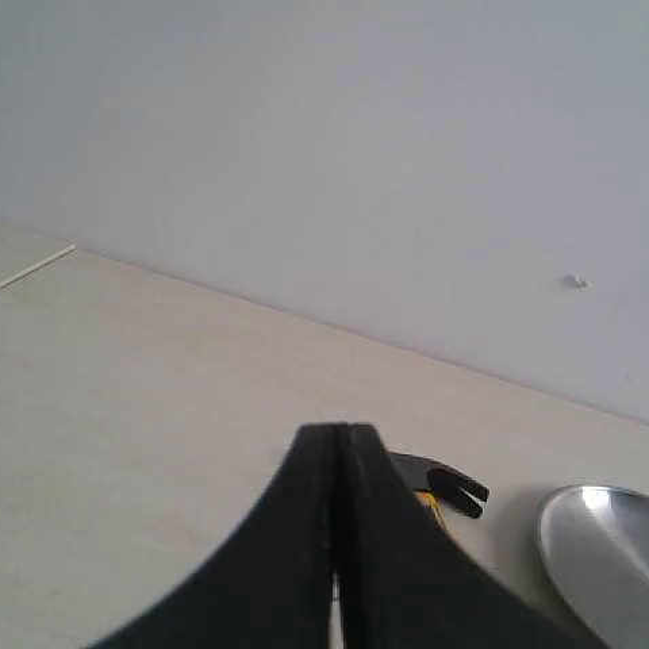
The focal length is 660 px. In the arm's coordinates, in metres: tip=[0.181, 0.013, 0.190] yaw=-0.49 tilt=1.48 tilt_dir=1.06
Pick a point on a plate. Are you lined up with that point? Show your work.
Plate: at (641, 569)
Spot straight below the gripper: below the image
Error right in the image ≈ 0.276 m
Error up in the image ≈ 0.243 m
Image right, in the arm's axes = (cos(yaw), sin(yaw)) = (cos(-0.49), sin(-0.49)) = (0.882, -0.471)
Image up, in the arm's axes = (-sin(yaw), cos(yaw)) = (0.471, 0.882)
Move = error right × image right + error up × image up = 0.276 × (0.882, -0.471) + 0.243 × (0.471, 0.882) = (0.358, 0.084) m
Target = tip + move = (0.181, 0.013) + (0.358, 0.084) = (0.539, 0.097) m
Length of the move = √(0.358² + 0.084²) = 0.368 m
Lined up (within 0.02 m)? 0.368 ≥ 0.02, so no
